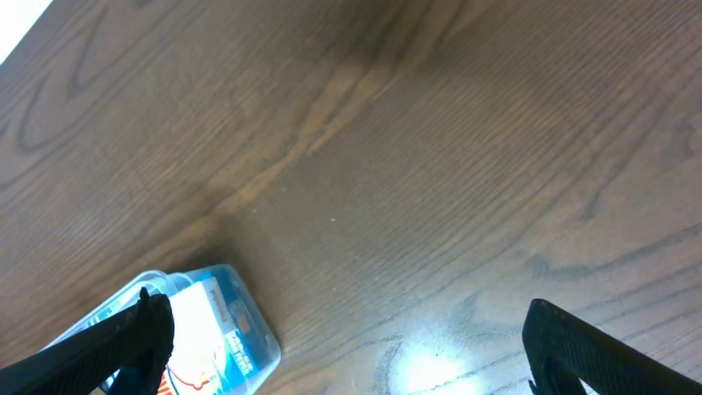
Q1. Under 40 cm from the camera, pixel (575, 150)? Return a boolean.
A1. true

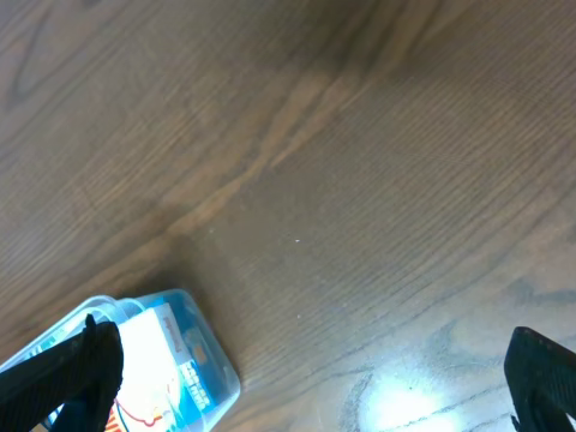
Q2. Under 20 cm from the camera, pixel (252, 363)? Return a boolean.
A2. false

